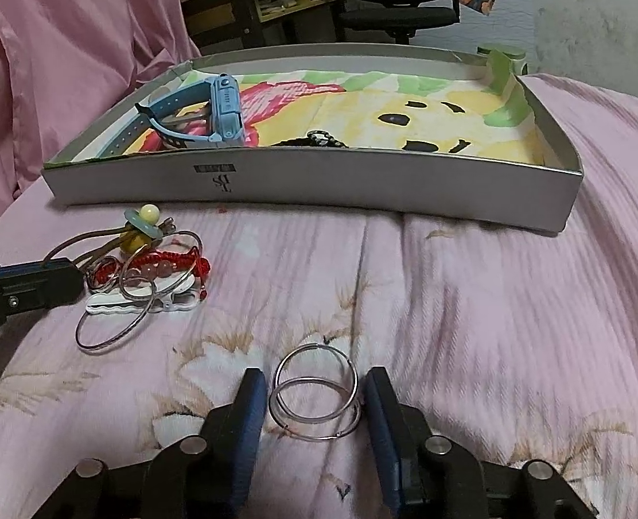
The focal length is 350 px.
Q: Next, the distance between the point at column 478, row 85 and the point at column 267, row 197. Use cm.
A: 25.9 cm
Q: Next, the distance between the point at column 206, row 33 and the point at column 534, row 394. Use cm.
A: 108.2 cm
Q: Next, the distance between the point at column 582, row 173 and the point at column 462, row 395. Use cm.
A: 11.6 cm
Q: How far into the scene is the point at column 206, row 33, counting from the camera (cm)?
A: 82.3 cm
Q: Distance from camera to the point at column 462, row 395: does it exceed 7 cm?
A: yes
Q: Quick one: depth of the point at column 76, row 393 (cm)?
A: 10.4 cm
